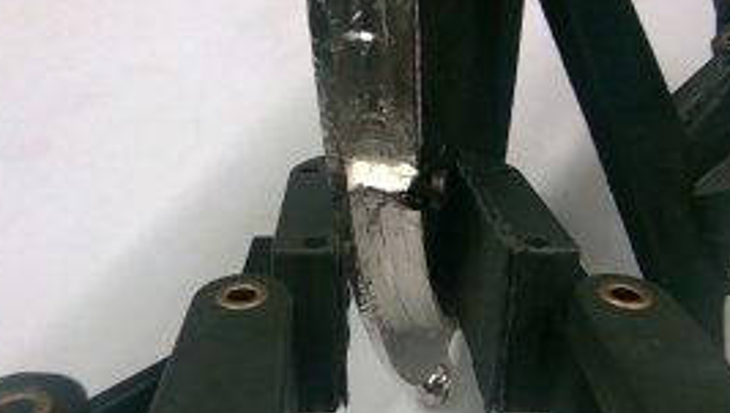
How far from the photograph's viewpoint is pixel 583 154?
23.3cm

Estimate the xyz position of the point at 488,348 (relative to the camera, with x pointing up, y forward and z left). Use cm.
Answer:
(-2.1, 8.8, -1.8)

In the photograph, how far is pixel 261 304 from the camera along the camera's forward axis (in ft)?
0.244

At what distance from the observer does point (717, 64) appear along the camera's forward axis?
6.28 inches

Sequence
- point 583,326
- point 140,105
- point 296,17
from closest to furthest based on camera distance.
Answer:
point 583,326 < point 140,105 < point 296,17

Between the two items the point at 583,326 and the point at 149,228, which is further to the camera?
the point at 149,228

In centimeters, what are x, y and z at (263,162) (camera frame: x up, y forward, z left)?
(1.6, 22.3, 3.8)

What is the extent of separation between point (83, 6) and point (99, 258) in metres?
0.177

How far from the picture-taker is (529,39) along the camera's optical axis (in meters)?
0.297

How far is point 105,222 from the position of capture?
198mm

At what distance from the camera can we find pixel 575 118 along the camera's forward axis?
250mm

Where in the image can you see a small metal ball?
(436, 384)

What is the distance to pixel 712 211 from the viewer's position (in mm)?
137

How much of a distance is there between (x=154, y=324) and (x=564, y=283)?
5.06 inches

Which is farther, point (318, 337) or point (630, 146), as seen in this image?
point (630, 146)

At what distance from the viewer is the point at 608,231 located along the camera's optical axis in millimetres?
204

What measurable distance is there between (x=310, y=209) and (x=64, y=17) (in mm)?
264

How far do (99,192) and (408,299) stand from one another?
15.9cm
